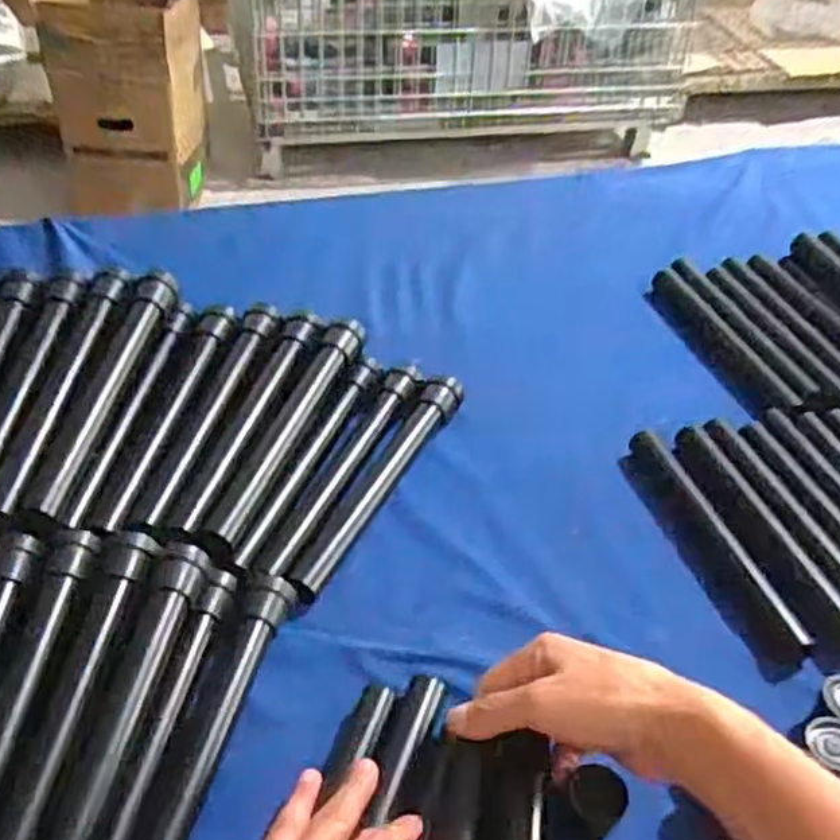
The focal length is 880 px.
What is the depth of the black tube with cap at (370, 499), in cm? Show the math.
Edge pixels: (453, 378), (296, 591)
True span ≈ 20.4 cm
Span in pixels = sqrt((453 - 296)^2 + (591 - 378)^2) = 265 px
Depth = focal length * true span / span in pixels = 880 * 20.4 / 265 = 67.7 cm
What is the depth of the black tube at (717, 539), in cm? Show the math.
Edge pixels: (632, 439), (800, 664)
True span ≈ 21.1 cm
Span in pixels = sqrt((800 - 632)^2 + (664 - 439)^2) = 281 px
Depth = focal length * true span / span in pixels = 880 * 21.1 / 281 = 66.1 cm
